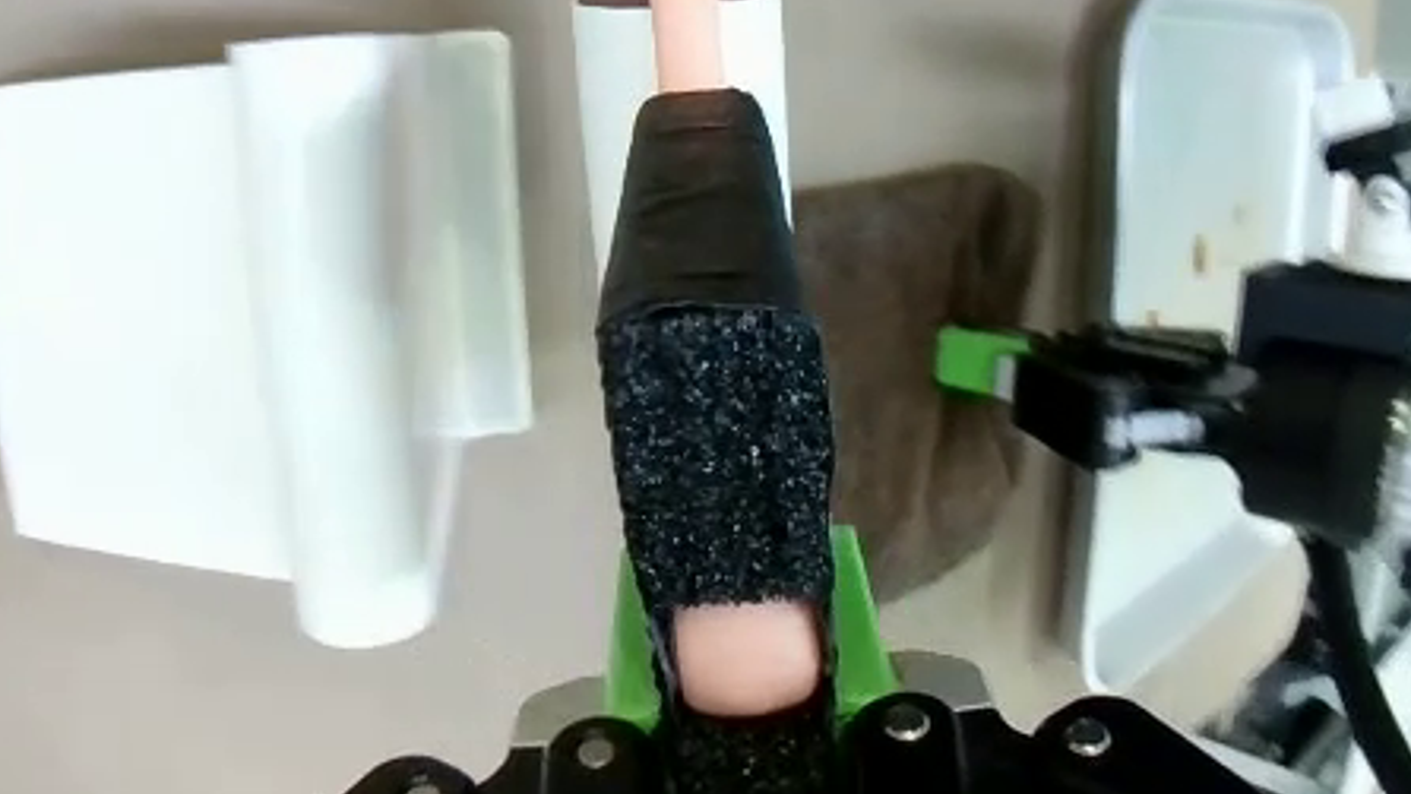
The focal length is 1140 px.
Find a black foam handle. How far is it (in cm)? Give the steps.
Location: (700, 226)
Endpoints: (620, 208), (781, 197)
Span in pixels = √((781 − 620)² + (208 − 197)²) = 161 px
Actual span ≈ 1.7 cm
Distance from the camera = focal length × actual span ÷ span in pixels = 1140 × 1.7 ÷ 161 = 12.0 cm
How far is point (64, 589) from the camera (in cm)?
24.1
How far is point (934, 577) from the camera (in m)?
0.464
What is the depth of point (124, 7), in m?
0.230
